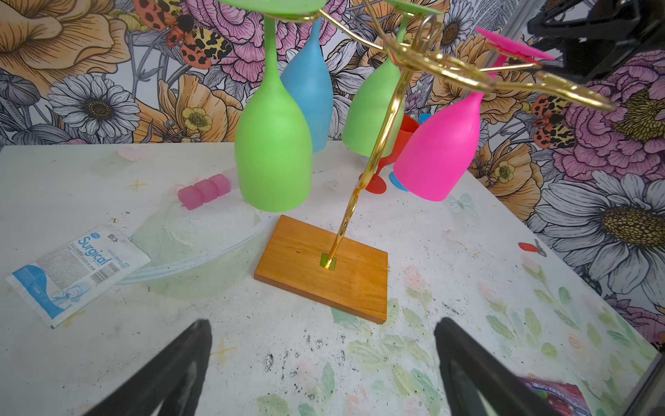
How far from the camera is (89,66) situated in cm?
41.0

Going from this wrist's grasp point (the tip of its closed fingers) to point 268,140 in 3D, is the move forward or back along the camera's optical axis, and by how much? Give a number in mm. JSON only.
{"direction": "forward", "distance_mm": 105}

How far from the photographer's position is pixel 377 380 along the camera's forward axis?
0.32 metres

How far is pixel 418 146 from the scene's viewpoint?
296 mm

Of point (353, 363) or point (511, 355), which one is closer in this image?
point (353, 363)

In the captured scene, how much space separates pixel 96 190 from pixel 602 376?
0.93m

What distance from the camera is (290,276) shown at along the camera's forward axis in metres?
0.37

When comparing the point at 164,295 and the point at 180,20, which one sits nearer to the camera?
the point at 164,295

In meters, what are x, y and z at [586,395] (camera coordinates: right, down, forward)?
(0.421, 0.292, 0.377)

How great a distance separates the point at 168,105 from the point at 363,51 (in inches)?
18.24

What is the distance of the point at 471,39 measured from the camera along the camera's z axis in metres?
0.68

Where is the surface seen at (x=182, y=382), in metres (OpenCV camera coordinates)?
(-0.047, 0.056, 0.077)

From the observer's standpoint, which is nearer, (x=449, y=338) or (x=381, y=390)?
(x=449, y=338)

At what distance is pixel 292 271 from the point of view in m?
0.37

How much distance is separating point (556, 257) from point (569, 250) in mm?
97

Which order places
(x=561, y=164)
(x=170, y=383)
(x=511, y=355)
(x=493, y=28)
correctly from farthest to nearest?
(x=493, y=28)
(x=561, y=164)
(x=511, y=355)
(x=170, y=383)

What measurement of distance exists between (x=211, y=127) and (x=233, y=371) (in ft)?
1.58

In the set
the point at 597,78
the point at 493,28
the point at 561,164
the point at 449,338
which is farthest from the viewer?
the point at 493,28

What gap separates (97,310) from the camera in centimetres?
29.5

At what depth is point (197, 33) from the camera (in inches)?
17.12

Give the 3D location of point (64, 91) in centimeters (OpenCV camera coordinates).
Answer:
(-47.0, -18.5, 42.1)

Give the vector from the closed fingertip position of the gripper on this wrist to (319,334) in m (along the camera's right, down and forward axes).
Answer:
(-0.008, 0.130, 0.244)

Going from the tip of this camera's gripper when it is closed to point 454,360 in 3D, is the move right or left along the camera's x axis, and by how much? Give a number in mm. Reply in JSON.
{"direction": "right", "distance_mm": 48}

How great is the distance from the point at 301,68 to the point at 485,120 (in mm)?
796

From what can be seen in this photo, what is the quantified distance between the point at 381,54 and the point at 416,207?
0.38m

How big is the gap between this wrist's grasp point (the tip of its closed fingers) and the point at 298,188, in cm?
16.3

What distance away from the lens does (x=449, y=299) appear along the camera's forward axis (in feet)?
1.42
